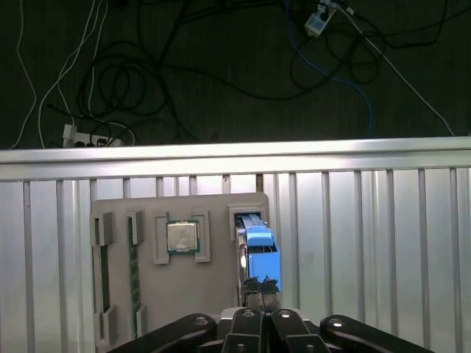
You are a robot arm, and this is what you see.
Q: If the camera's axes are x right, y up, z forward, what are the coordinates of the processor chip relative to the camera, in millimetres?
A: (-59, -57, 323)
